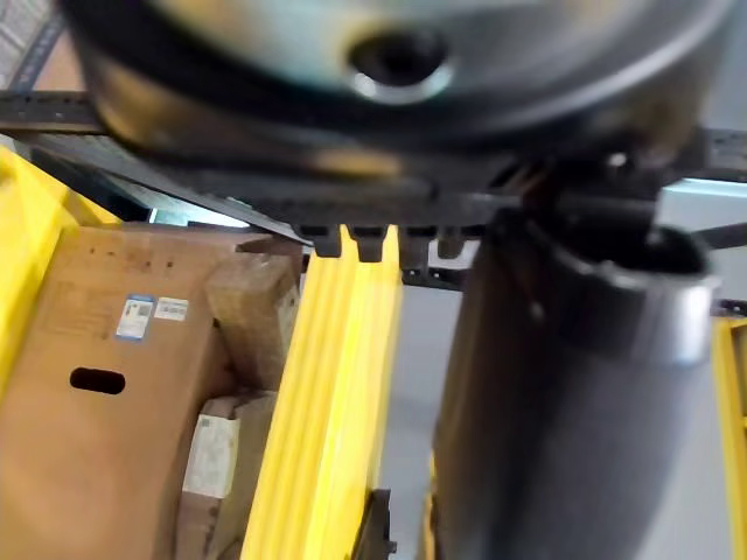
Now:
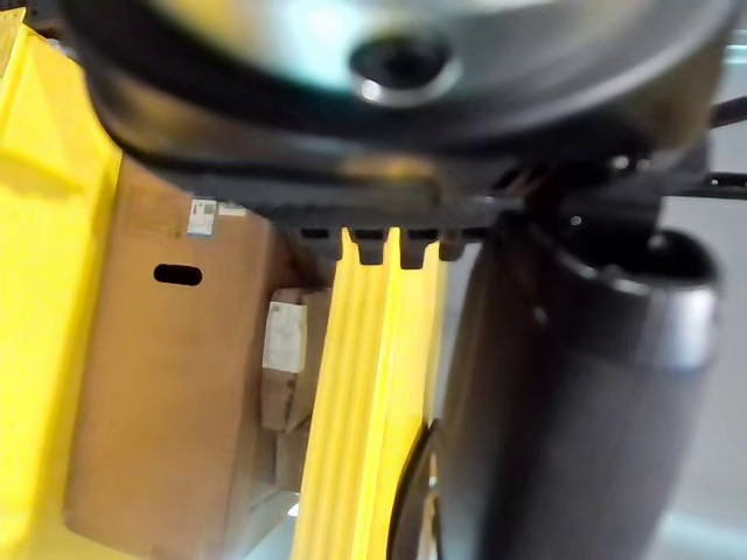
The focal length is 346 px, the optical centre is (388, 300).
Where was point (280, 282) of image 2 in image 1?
[214, 389]
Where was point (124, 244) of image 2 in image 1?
[41, 341]
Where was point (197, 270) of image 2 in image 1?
[121, 376]
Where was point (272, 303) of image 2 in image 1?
[201, 417]
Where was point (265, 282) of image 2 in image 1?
[197, 391]
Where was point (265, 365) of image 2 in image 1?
[186, 489]
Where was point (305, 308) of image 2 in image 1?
[237, 422]
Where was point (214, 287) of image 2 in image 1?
[137, 397]
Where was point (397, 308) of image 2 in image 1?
[331, 463]
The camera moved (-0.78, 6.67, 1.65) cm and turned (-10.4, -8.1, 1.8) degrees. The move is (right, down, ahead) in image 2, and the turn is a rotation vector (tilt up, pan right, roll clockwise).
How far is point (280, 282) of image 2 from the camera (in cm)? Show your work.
Same point in image 1: (214, 389)
Lens distortion: small
Corrected for the turn = (214, 389) rotated by (10.4, 8.1, -1.8) degrees = (277, 325)
Disparity in y = 325 - 282 = 43 px
Pixels from centre = 325 - 300 = 25 px
Depth = (focal length * move down - pixels from centre * move ahead) / disparity = (346 * 6.67 - 25 * 1.65) / 43 = (2307.82 - 41.25) / 43 = 2266.57 / 43 = 52.7 cm
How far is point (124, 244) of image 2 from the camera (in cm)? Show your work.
Same point in image 1: (41, 341)
Lens distortion: small
Corrected for the turn = (41, 341) rotated by (10.4, 8.1, -1.8) degrees = (130, 286)
Disparity in y = 286 - 244 = 42 px
Pixels from centre = 286 - 300 = -14 px
Depth = (focal length * move down - pixels from centre * move ahead) / disparity = (346 * 6.67 - (-14) * 1.65) / 42 = (2307.82 - (-23.1)) / 42 = 2330.92 / 42 = 55.5 cm
